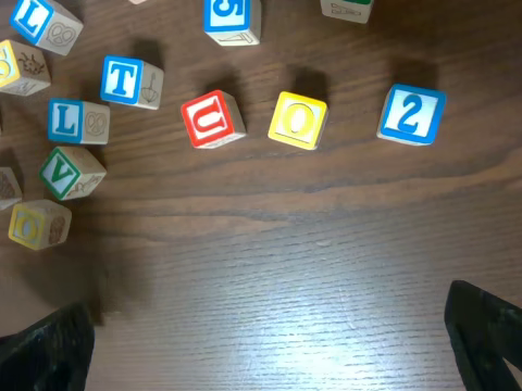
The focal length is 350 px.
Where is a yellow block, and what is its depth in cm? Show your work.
Position in the image: (298, 121)
Opposite edges: (274, 113), (322, 128)
Size in the image = √((322 - 274)² + (128 - 113)²) = 50 px
Real size ≈ 3.1 cm
Distance = focal length · real size / size in the image = 350 · 3.1 / 50 = 21.7 cm
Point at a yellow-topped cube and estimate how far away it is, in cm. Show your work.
Position in the image: (13, 60)
Opposite edges: (7, 41), (24, 94)
Size in the image = √((24 - 7)² + (94 - 41)²) = 56 px
Real size ≈ 4.1 cm
Distance = focal length · real size / size in the image = 350 · 4.1 / 56 = 25.6 cm
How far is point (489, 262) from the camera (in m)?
0.226
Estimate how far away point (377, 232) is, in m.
0.240
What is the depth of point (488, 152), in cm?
22.0
